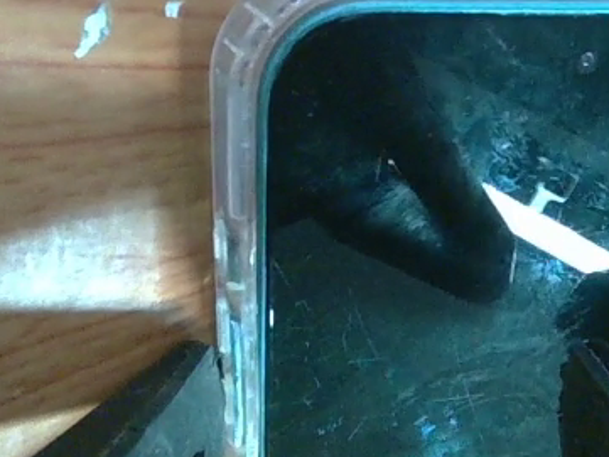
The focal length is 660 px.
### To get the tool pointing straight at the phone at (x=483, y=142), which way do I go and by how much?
Right by 0.5 inches; up by 1.4 inches

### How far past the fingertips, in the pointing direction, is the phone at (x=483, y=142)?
About 0.3 inches

